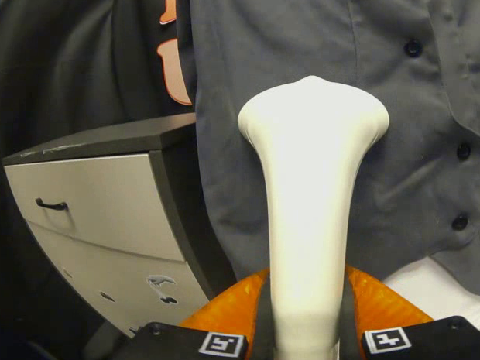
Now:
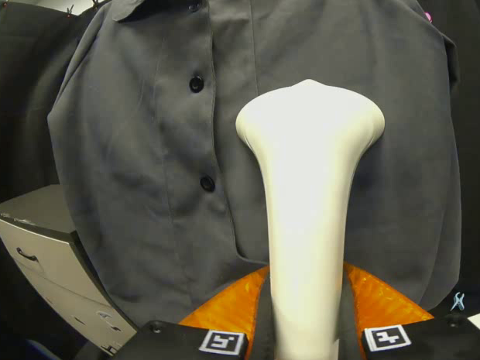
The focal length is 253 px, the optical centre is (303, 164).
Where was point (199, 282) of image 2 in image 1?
[381, 176]
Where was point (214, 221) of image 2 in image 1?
[420, 92]
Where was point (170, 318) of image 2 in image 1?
hidden
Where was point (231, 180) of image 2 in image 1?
[437, 56]
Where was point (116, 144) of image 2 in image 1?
[284, 14]
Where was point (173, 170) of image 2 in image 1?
[370, 41]
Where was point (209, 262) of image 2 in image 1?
[407, 142]
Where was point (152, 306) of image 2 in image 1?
hidden
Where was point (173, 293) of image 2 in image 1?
hidden
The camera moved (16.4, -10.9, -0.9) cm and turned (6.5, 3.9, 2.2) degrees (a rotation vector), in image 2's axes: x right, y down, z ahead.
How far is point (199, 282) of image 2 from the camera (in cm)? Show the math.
Same point in image 1: (381, 176)
Lens distortion: too large to triangulate
Depth by eye: about 22.3 cm
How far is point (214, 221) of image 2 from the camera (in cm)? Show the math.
Same point in image 1: (420, 92)
Lens distortion: too large to triangulate
Depth by eye: about 21.3 cm
